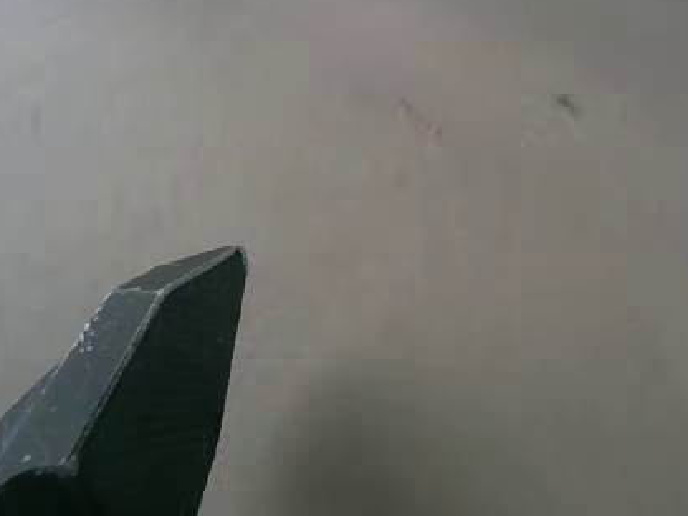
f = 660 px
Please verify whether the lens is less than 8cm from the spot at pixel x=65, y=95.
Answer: No.
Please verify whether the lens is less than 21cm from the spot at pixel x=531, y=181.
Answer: Yes.
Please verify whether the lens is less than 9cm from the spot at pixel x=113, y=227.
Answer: No.
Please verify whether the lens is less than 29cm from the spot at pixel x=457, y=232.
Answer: Yes.
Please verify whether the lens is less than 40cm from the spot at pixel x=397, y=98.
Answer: Yes.
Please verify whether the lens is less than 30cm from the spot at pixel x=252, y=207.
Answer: Yes.
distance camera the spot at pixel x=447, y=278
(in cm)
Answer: 13.4
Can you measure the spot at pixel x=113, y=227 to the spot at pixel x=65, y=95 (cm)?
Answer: 4.9
